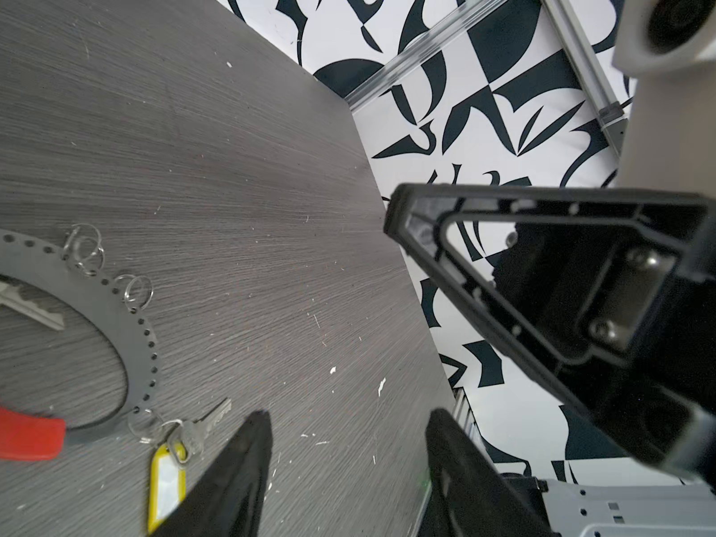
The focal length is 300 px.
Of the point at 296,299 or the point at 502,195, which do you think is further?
the point at 296,299

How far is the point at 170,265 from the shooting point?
0.23 meters

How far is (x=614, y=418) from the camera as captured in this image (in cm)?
9.0

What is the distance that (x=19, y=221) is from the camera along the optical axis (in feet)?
0.54

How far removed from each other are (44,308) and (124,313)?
39 millimetres

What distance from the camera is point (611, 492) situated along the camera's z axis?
35.6 centimetres

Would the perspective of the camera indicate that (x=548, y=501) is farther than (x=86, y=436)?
Yes

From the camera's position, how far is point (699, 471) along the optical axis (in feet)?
0.27

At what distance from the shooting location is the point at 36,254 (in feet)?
0.55

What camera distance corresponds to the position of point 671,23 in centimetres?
9.7

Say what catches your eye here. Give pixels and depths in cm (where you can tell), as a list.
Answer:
- keyring [132,326]
- yellow-tagged key [167,483]: 18.8 cm

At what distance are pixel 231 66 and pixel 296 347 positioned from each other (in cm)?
35.1

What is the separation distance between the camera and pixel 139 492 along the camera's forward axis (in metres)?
0.18

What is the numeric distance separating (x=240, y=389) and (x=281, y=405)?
48 millimetres

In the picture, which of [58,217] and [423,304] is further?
[423,304]

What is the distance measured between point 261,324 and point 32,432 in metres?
0.16

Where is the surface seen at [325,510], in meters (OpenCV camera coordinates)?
(-0.031, 0.211, 0.288)

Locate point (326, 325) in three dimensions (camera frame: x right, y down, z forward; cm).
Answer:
(-3.9, 6.6, 37.9)
